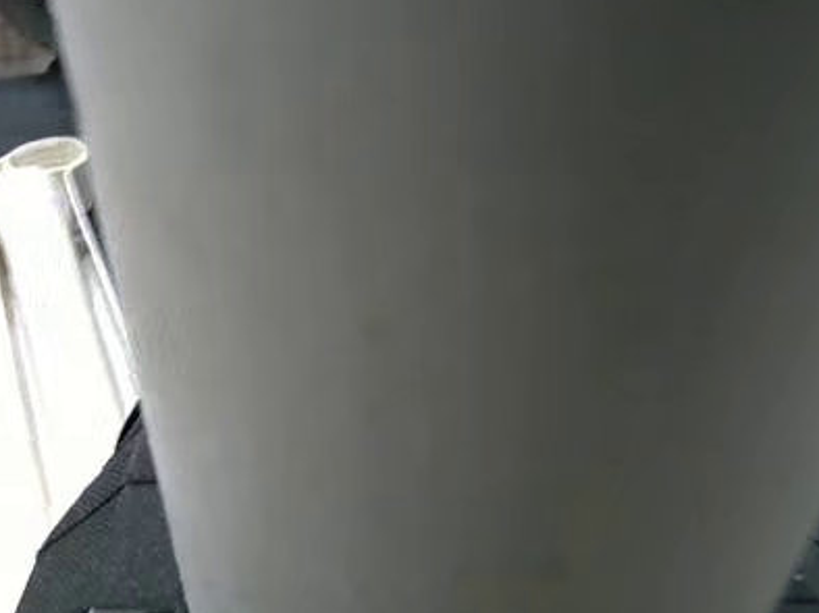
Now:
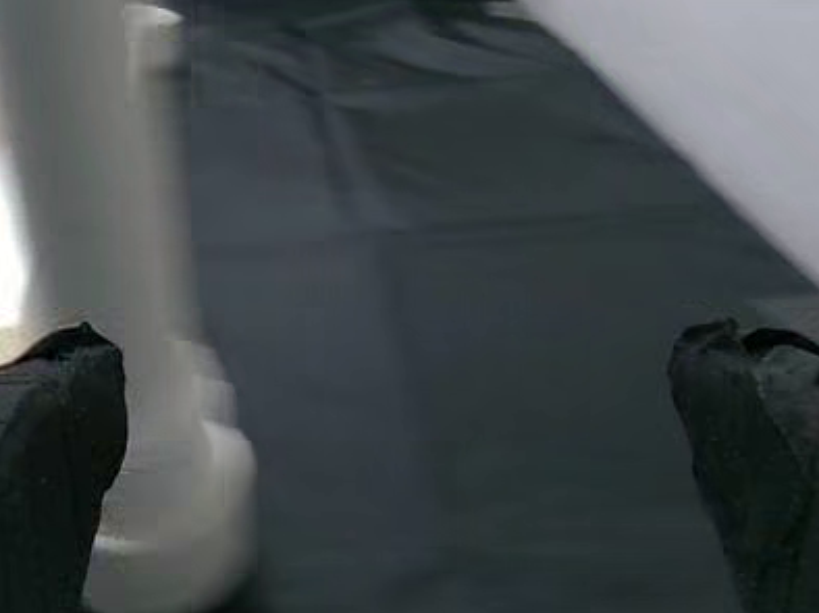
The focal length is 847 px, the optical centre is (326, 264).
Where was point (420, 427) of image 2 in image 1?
out of view
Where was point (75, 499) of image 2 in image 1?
on the gripper
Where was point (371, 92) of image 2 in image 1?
hidden
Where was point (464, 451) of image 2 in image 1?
out of view
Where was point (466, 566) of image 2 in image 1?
out of view
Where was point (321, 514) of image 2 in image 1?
out of view
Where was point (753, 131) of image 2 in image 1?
out of view
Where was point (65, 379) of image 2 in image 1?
on the gripper
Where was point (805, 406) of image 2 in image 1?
on the gripper
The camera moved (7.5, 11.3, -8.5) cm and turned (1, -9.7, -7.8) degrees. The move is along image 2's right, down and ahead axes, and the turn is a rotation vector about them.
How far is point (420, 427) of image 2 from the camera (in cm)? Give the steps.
In image 1: out of view, so can't triangulate
Depth ≈ 28.6 cm
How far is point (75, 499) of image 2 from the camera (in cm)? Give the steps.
In image 1: it moves with the camera, so can't triangulate
Depth ≈ 8.7 cm
